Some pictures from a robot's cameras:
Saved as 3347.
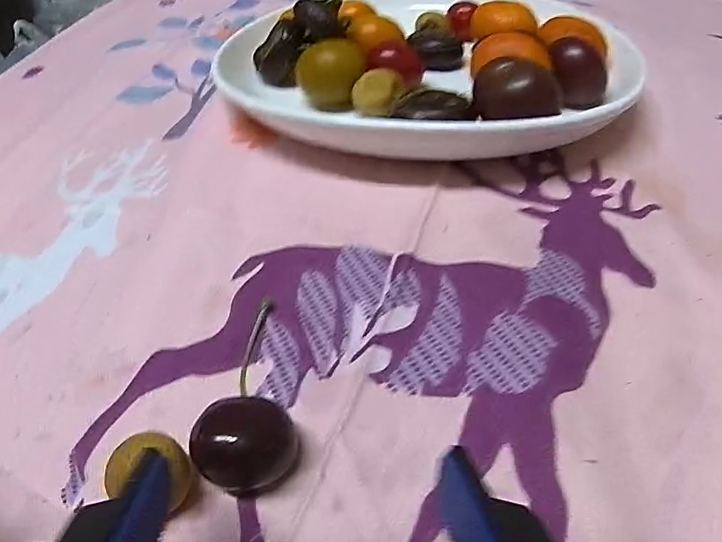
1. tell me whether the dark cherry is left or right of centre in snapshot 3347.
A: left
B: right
A
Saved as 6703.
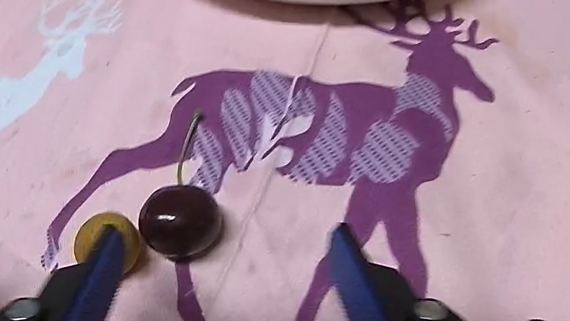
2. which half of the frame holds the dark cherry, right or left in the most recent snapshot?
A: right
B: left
B
